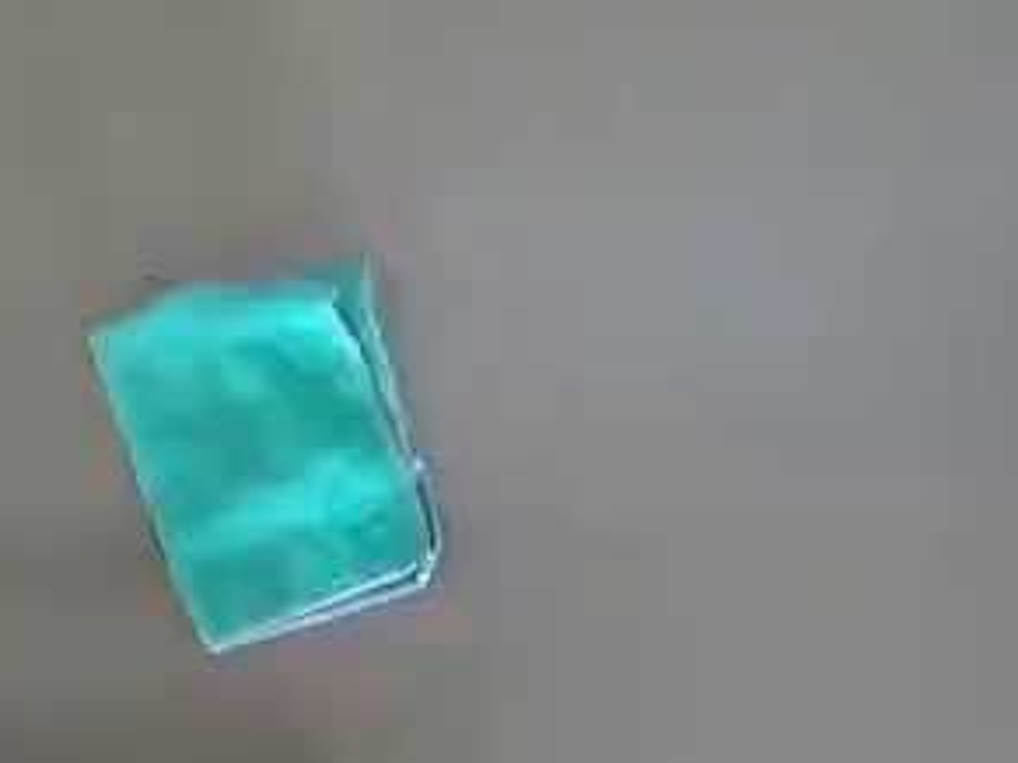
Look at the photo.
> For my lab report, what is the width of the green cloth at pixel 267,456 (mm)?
118 millimetres wide.
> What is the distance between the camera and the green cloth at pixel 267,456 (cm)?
It's about 57 centimetres away.
